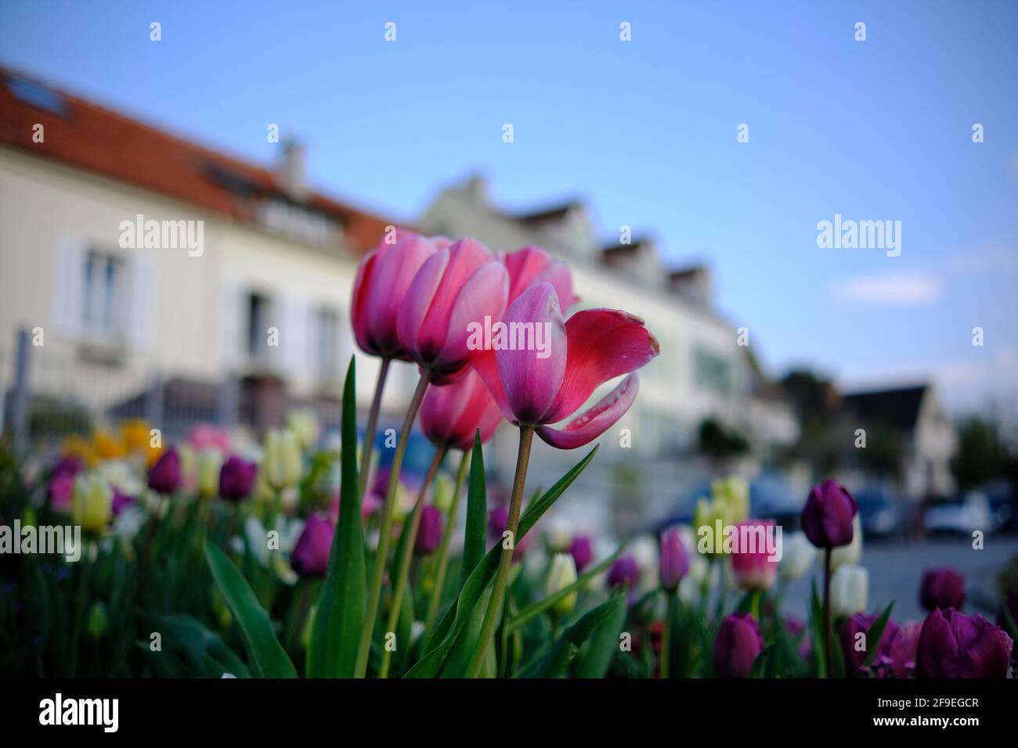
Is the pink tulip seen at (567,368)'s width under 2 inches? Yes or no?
no
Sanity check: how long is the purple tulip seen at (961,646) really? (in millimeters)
It's about 49 millimeters long.
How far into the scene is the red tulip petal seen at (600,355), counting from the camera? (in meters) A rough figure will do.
I'd say 0.59 meters.
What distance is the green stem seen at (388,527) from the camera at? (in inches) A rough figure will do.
Looks like 24 inches.
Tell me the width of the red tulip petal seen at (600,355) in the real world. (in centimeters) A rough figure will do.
Best guess: 4 centimeters.
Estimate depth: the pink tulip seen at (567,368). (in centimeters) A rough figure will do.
58 centimeters or so.
